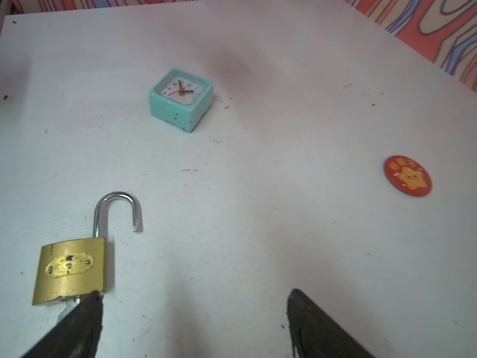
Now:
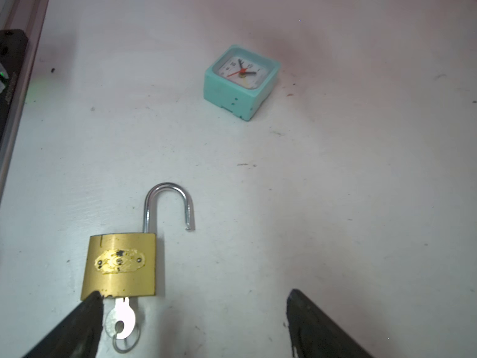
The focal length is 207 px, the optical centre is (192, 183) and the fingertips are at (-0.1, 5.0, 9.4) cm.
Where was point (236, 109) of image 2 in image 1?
[179, 123]
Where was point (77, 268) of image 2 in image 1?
[30, 278]
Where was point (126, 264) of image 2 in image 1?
[76, 267]
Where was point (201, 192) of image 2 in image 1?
[149, 198]
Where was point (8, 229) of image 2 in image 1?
out of view
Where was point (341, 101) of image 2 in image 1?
[269, 110]
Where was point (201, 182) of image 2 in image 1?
[149, 189]
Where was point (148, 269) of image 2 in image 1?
[97, 269]
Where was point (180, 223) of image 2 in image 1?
[129, 227]
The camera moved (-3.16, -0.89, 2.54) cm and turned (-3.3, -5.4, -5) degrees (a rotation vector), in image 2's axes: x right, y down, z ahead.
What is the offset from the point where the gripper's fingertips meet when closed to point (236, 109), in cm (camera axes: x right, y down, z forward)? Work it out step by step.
Same point in image 1: (179, 123)
Lens distortion: small
Corrected for the turn = (179, 123) rotated by (3.3, 5.4, 5) degrees = (204, 110)
Disparity in x = 204 − 236 = -32 px
Pixels from centre = 204 − 192 = 12 px
Depth = (focal length × move right − pixels from centre × move ahead) ÷ disparity = (207 × (-3.16) − 12 × 2.54) ÷ (-32) = (-654.12 − 30.48) ÷ (-32) = -684.6 ÷ (-32) = 21.4 cm
Right of the camera ≈ 4.6 cm
Down from the camera ≈ -7.2 cm
From the fingertips = (right, down, depth) − fingertips = (4.6, -7.2, 21.4) − (-0.1, 5.0, 9.4) = (4.7, -12.2, 12.0) cm
Between the fingers? no
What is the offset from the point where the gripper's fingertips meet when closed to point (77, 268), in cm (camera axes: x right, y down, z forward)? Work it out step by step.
Same point in image 1: (30, 278)
Lens distortion: small
Corrected for the turn = (30, 278) rotated by (3.3, 5.4, 5) degrees = (56, 246)
Disparity in y = 246 − 268 = -22 px
Pixels from centre = 246 − 183 = 63 px
Depth = (focal length × move down − pixels from centre × move ahead) ÷ disparity = (207 × (-0.89) − 63 × 2.54) ÷ (-22) = (-184.23 − 160.02) ÷ (-22) = -344.25 ÷ (-22) = 15.6 cm
Right of the camera ≈ -8.6 cm
Down from the camera ≈ 6.0 cm
From the fingertips = (right, down, depth) − fingertips = (-8.6, 6.0, 15.6) − (-0.1, 5.0, 9.4) = (-8.5, 1.0, 6.2) cm
Between the fingers? no
